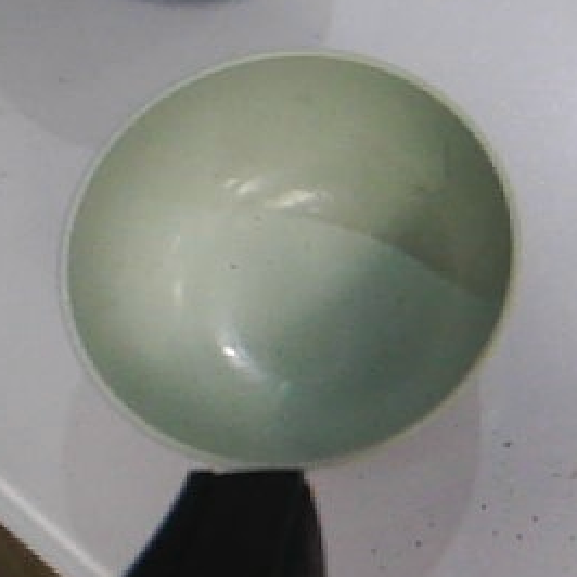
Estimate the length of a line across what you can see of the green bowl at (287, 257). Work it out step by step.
Real size: about 12.7 cm
Edge pixels: (66, 258), (510, 258)
Apparent size = 510 - 66 = 444 px
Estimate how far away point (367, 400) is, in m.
0.339
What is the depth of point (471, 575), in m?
0.334
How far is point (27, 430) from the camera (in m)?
0.351
